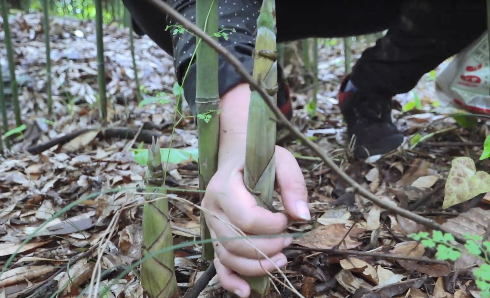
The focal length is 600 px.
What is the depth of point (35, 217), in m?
1.119
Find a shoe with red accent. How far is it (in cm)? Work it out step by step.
Position in the image: (368, 121)
Opposite edges: (344, 78), (387, 152)
Span in pixels = √((387 - 344)² + (152 - 78)²) = 86 px
Real span ≈ 18.6 cm
Distance = focal length × real span / span in pixels = 600 × 18.6 / 86 = 129.8 cm
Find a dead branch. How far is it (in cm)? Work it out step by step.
Position in the image: (101, 134)
Opposite edges: (25, 149), (160, 133)
Span in pixels = √((160 - 25)² + (149 - 133)²) = 136 px
Real span ≈ 34.0 cm
Distance = focal length × real span / span in pixels = 600 × 34.0 / 136 = 150.0 cm
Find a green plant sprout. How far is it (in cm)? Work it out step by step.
Position in the image: (184, 30)
Opposite edges: (165, 29), (236, 31)
Span in pixels = √((236 - 165)² + (31 - 29)²) = 71 px
Real span ≈ 8.8 cm
Distance = focal length × real span / span in pixels = 600 × 8.8 / 71 = 74.4 cm
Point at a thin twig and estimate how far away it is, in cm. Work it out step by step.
Position in the image: (365, 254)
Opposite edges: (287, 247), (446, 263)
Span in pixels = √((446 - 287)² + (263 - 247)²) = 160 px
Real span ≈ 22.8 cm
Distance = focal length × real span / span in pixels = 600 × 22.8 / 160 = 85.5 cm
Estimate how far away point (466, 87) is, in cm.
134.7
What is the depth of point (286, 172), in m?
0.753
